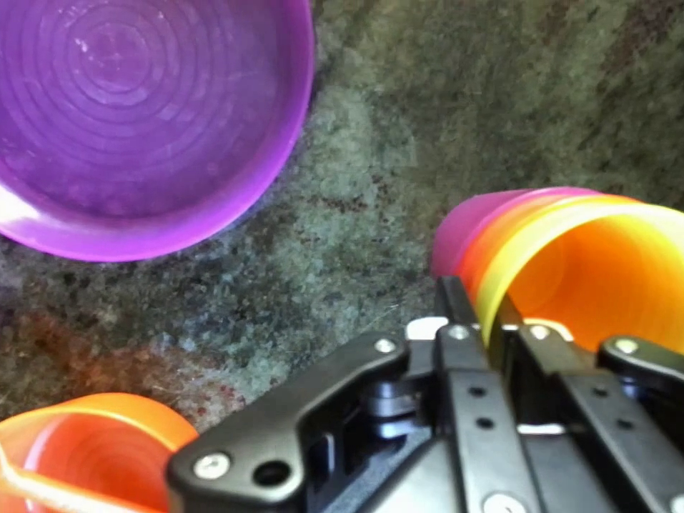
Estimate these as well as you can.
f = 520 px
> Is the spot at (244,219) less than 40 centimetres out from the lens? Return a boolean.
true
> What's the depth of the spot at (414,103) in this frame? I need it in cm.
25
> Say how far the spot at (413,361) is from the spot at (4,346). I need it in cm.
24
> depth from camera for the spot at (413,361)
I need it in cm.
12
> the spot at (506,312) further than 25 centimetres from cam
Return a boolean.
false
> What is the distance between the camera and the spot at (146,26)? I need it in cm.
25
